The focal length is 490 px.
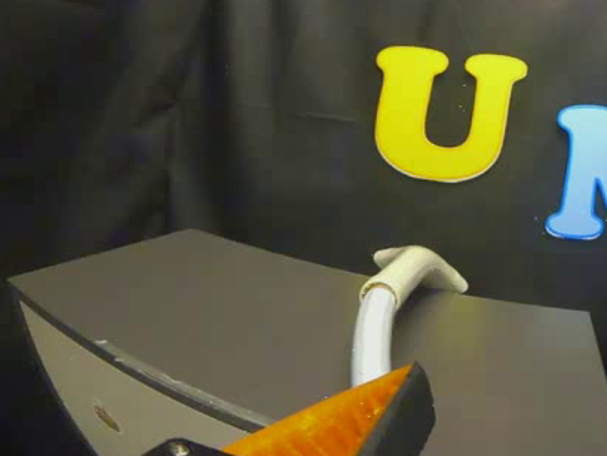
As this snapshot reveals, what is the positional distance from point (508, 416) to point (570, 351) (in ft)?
0.422

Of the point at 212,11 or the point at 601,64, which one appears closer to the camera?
the point at 601,64

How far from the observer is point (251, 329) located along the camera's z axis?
0.429 m

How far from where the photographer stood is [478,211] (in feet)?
3.005

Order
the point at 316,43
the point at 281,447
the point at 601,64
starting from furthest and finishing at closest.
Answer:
the point at 316,43, the point at 601,64, the point at 281,447

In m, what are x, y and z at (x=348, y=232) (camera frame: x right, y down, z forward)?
(0.093, 0.010, 1.021)

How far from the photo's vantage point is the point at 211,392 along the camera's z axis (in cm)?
32.8

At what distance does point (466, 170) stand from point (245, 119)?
509 millimetres

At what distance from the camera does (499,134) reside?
885 mm

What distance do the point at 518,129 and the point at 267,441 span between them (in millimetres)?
913

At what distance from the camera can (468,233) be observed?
929 mm

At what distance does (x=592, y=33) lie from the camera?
0.781 m

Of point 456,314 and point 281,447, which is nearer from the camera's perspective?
point 281,447

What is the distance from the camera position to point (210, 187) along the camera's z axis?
44.82 inches

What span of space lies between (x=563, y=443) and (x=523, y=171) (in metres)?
0.739

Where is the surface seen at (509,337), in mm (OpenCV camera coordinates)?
(182, 122, 417)

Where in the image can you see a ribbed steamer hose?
(385, 355)

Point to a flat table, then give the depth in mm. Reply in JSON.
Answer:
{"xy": [208, 323], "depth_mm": 434}

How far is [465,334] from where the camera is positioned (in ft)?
1.412
